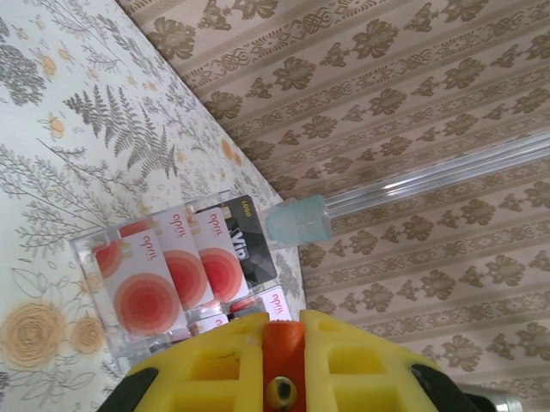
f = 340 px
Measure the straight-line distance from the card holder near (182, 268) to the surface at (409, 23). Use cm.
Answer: 48
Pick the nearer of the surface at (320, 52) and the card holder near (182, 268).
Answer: card holder near (182, 268)
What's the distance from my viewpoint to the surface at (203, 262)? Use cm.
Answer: 30
